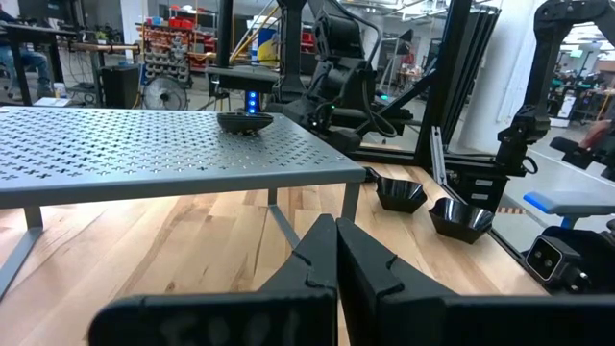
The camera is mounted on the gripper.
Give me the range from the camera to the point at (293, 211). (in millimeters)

506 mm.

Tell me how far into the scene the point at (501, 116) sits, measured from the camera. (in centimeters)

324.4 cm.

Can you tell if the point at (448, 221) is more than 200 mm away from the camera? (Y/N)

Y.

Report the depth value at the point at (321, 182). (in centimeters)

25.9 cm.

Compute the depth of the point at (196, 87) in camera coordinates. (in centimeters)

333.5 cm.

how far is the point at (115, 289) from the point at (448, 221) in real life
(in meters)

0.443 m.

